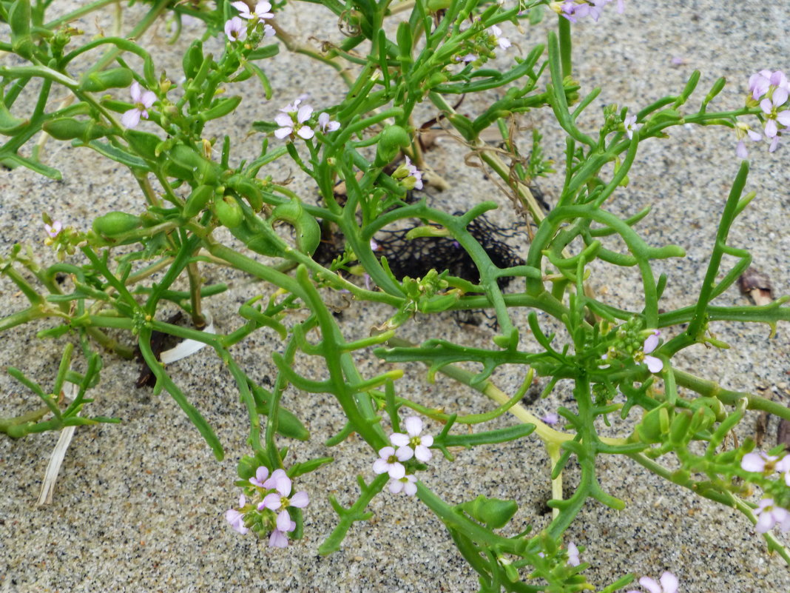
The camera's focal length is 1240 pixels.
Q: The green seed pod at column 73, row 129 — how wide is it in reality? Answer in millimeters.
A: approx. 6 millimeters
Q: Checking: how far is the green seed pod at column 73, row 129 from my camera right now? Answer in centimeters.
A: approx. 35.9 centimeters
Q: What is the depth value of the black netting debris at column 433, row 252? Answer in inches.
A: approx. 19.7 inches
